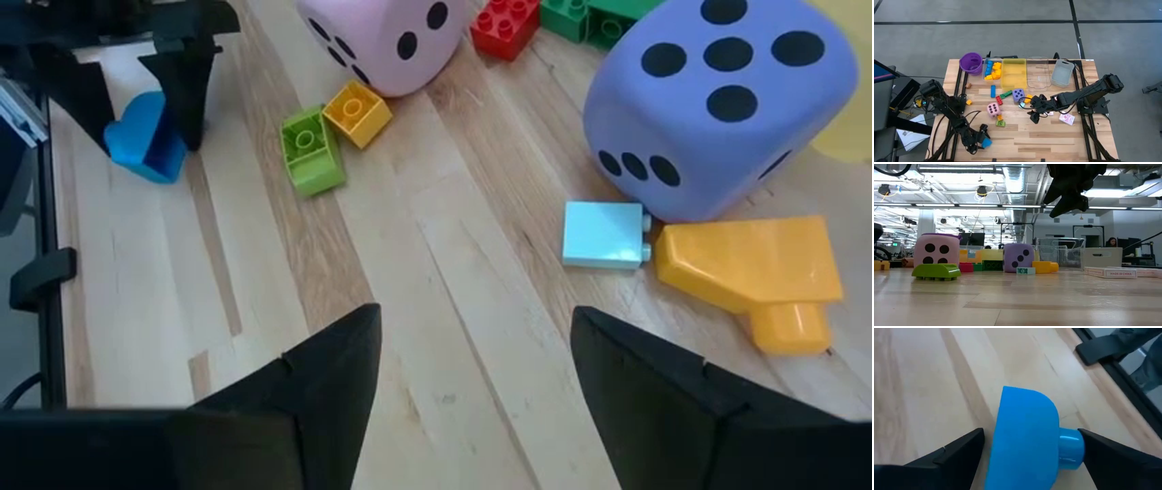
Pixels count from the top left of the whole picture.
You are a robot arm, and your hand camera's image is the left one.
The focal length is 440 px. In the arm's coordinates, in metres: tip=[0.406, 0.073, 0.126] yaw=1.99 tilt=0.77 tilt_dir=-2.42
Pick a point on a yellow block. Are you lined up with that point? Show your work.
Yellow block: at (748, 266)
Where the gripper would land if lowered vertically: (530, 373)
Gap right in the image: about 0.100 m
Gap up in the image: about 0.040 m
Image right, in the arm's axes = (cos(yaw), sin(yaw)) = (cos(1.99), sin(1.99)) = (-0.407, 0.913)
Image up, in the arm's axes = (-sin(yaw), cos(yaw)) = (-0.913, -0.407)
Move = gap right * image right + gap up * image up = 0.100 * (-0.407, 0.913) + 0.040 * (-0.913, -0.407) = (-0.077, 0.075) m
Goal = tip + move = (0.406, 0.073) + (-0.077, 0.075) = (0.329, 0.148) m
Length of the move = sqrt((-0.077)^2 + 0.075^2) = 0.107 m
Lined up (within 0.02 m)? 0.107 >= 0.02, so no
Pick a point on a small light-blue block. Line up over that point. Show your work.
Small light-blue block: at (604, 234)
Where the gripper would land if lowered vertically: (530, 373)
Gap right in the image: about 0.044 m
Gap up in the image: about 0.067 m
Image right, in the arm's axes = (cos(yaw), sin(yaw)) = (cos(1.99), sin(1.99)) = (-0.407, 0.913)
Image up, in the arm's axes = (-sin(yaw), cos(yaw)) = (-0.913, -0.407)
Move = gap right * image right + gap up * image up = 0.044 * (-0.407, 0.913) + 0.067 * (-0.913, -0.407) = (-0.079, 0.013) m
Goal = tip + move = (0.406, 0.073) + (-0.079, 0.013) = (0.327, 0.086) m
Length of the move = sqrt((-0.079)^2 + 0.013^2) = 0.080 m
Lined up already (within 0.02 m)? 0.080 >= 0.02, so no
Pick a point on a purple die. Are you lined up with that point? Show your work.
Purple die: at (716, 100)
Where the gripper would land if lowered vertically: (530, 373)
Gap right in the image: about 0.085 m
Gap up in the image: about 0.093 m
Image right, in the arm's axes = (cos(yaw), sin(yaw)) = (cos(1.99), sin(1.99)) = (-0.407, 0.913)
Image up, in the arm's axes = (-sin(yaw), cos(yaw)) = (-0.913, -0.407)
Move = gap right * image right + gap up * image up = 0.085 * (-0.407, 0.913) + 0.093 * (-0.913, -0.407) = (-0.120, 0.040) m
Goal = tip + move = (0.406, 0.073) + (-0.120, 0.040) = (0.286, 0.113) m
Length of the move = sqrt((-0.120)^2 + 0.040^2) = 0.126 m
Lined up (within 0.02 m)? 0.126 >= 0.02, so no
